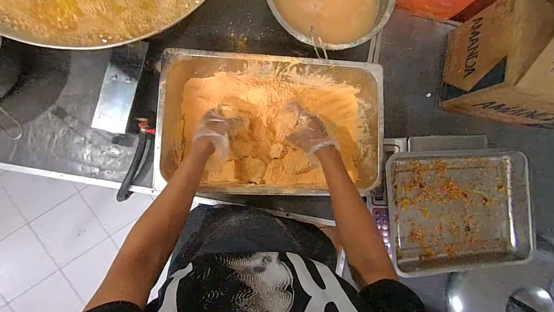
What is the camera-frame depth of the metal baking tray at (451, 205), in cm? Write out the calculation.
Edges: (388, 213), (531, 213)
Real size across the view ≈ 36.5 cm
Size in the image = 531 - 388 = 143 px
Focal length ≈ 250 px
Distance = focal length × real size / size in the image = 250 × 36.5 / 143 = 63.8 cm
